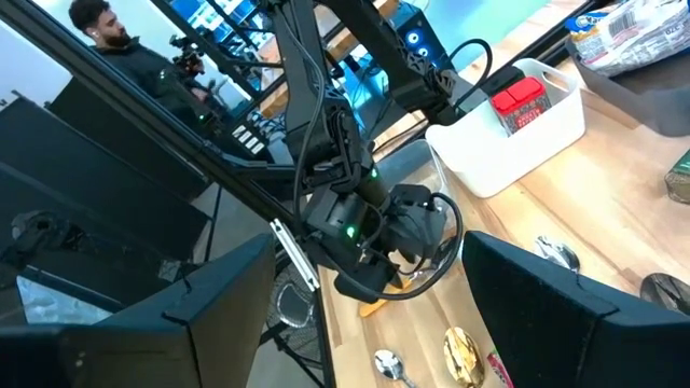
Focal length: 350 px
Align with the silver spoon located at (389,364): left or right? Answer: right
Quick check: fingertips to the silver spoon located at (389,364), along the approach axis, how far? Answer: approximately 9.6in
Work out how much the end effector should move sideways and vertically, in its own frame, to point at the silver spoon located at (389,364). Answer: 1.9in to the right; 12.1in down
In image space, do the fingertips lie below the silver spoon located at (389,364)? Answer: no
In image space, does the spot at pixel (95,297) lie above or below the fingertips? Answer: below
